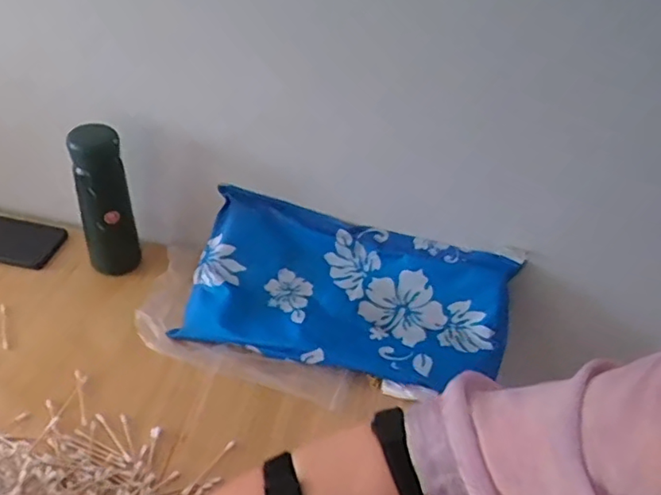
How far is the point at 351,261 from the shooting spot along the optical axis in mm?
655

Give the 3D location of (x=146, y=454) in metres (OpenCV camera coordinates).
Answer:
(-0.171, 0.193, 0.544)

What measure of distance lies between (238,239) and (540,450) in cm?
43.4

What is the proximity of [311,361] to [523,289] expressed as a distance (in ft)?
0.84

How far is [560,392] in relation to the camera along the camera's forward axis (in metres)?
0.31

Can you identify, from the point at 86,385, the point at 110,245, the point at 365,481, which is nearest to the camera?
the point at 365,481

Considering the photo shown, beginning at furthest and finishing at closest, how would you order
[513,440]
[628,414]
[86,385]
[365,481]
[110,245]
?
1. [110,245]
2. [86,385]
3. [365,481]
4. [513,440]
5. [628,414]

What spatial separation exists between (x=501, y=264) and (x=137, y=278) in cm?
41.3

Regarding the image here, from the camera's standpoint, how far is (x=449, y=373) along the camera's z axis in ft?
2.02

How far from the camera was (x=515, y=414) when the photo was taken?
0.33m

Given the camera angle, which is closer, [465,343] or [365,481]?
[365,481]

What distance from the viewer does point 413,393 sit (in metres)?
0.60

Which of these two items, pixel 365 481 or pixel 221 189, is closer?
pixel 365 481

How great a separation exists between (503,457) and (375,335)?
0.32 metres

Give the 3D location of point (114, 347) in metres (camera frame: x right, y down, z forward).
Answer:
(-0.228, 0.106, 0.618)

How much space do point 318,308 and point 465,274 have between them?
0.541 ft

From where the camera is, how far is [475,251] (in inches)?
25.06

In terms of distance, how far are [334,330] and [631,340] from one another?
0.35 m

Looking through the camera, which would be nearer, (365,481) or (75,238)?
(365,481)

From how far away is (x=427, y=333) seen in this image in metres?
0.63

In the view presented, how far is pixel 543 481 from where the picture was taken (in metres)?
0.30

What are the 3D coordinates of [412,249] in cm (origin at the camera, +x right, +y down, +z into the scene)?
(9.1, 0.2, 64.5)

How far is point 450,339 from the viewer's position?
63.4 cm
